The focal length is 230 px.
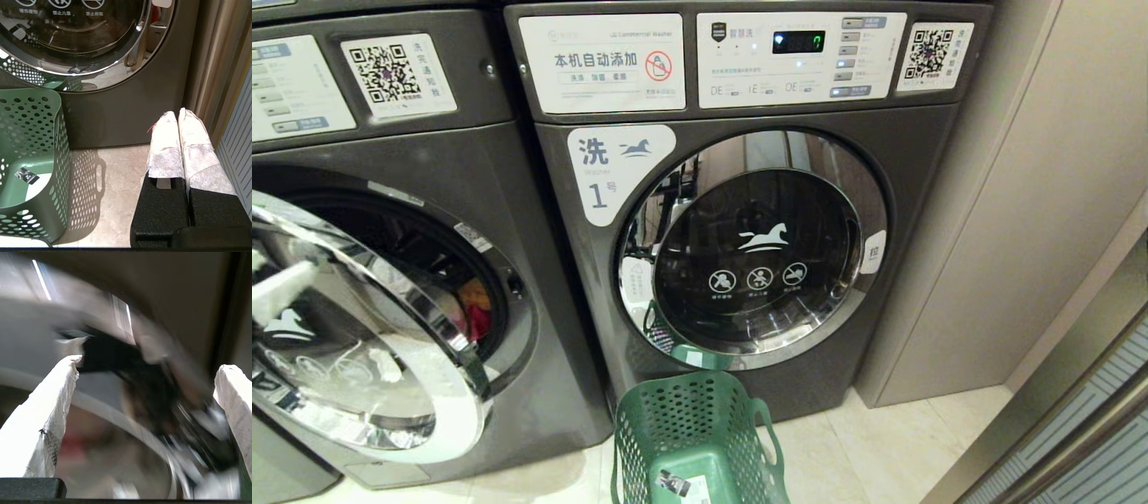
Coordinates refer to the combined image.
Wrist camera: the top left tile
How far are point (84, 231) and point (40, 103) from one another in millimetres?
412

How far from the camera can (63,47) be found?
622 millimetres

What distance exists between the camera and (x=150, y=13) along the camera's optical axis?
1.795 feet

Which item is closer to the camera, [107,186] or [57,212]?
[57,212]

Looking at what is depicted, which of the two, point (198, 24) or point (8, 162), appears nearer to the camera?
point (198, 24)

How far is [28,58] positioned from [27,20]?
0.320 feet

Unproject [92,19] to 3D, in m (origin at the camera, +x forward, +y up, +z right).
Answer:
(0.569, 0.260, -0.080)

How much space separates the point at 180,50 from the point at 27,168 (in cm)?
67.8

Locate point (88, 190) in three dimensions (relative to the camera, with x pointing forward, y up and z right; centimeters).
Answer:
(80.4, -22.1, -12.5)

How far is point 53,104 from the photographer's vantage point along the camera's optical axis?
0.728 m

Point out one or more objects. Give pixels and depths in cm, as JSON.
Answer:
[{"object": "sticker", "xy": [26, 176], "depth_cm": 85.1}]

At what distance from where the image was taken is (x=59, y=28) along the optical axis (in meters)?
0.586

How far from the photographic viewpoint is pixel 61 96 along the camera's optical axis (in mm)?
733

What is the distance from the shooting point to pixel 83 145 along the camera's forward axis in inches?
35.67

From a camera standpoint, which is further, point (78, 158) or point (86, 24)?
point (78, 158)

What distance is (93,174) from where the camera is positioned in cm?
84.8

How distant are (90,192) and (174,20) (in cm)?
59.9

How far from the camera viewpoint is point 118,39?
1.980 ft
